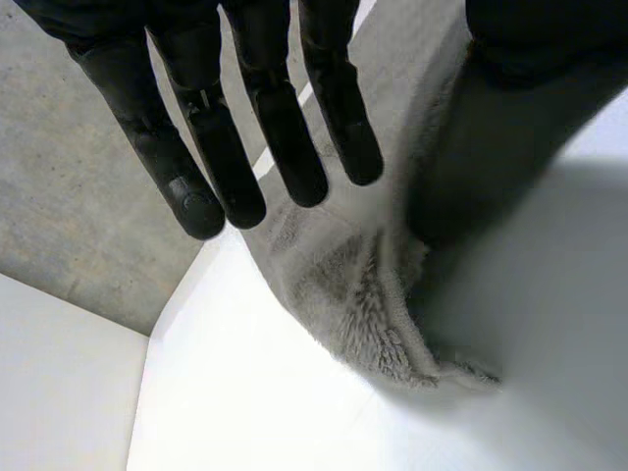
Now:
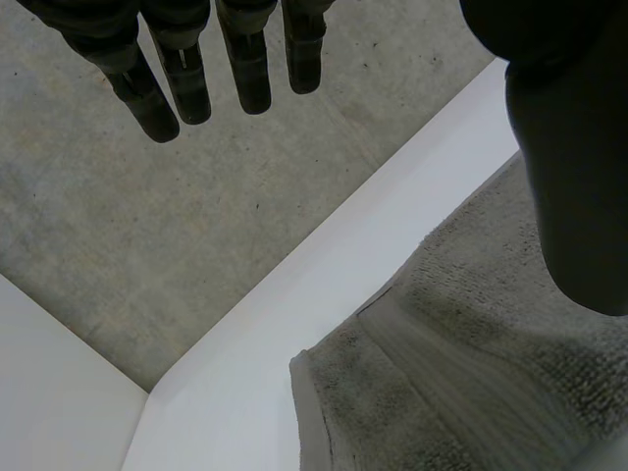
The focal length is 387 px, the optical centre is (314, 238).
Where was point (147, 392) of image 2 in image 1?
[148, 336]
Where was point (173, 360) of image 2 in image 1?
[164, 299]
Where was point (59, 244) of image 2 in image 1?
[3, 207]
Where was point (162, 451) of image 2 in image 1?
[171, 373]
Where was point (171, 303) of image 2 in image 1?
[145, 243]
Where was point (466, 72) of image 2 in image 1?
out of view
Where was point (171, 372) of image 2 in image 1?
[165, 310]
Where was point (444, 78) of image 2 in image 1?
out of view
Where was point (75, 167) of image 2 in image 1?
out of view
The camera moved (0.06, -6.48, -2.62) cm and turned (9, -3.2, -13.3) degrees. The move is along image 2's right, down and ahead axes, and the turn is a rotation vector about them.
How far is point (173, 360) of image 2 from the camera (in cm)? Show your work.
Match in image 1: (164, 299)
Lens distortion: small
Corrected for the turn = (164, 299) rotated by (-9, 3.2, 13.3) degrees = (167, 326)
Shift in y = 326 − 360 = -34 px
Pixels from centre = 326 − 238 = 88 px
Depth = (focal length × move down − pixels from centre × move ahead) ÷ shift = (387 × (-6.48) − 88 × (-2.62)) ÷ (-34) = (-2507.76 − (-230.56)) ÷ (-34) = -2277.2 ÷ (-34) = 67.0 cm
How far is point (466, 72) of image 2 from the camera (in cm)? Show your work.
Match in image 1: out of view, so can't triangulate
Depth by eye ≈ 71.4 cm
